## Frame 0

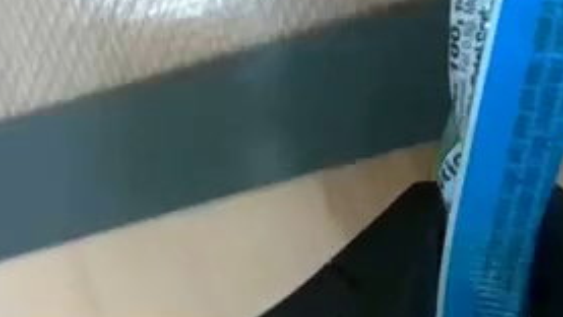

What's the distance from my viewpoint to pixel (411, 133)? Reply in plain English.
121 millimeters or so.
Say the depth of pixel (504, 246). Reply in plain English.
Somewhere near 87 millimeters.
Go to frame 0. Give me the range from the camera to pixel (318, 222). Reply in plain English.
About 130 millimeters.
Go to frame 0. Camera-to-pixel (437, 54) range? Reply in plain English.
115 millimeters from the camera.
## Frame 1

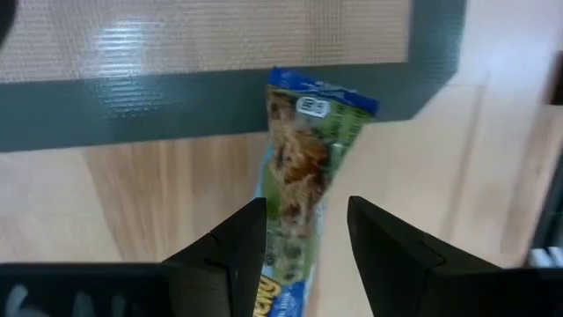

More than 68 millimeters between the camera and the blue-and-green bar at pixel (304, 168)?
Yes.
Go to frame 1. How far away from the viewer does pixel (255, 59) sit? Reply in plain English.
Roughly 116 millimeters.
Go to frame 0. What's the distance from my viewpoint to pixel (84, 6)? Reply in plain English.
Roughly 121 millimeters from the viewpoint.
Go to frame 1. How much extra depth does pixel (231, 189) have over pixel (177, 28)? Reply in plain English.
Around 25 millimeters deeper.
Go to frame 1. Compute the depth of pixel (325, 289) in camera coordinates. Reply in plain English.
Its depth is about 162 millimeters.
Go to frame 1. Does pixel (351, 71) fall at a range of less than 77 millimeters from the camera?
No.
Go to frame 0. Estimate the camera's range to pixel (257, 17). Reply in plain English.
118 millimeters or so.
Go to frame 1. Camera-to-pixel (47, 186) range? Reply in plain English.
It's 118 millimeters away.
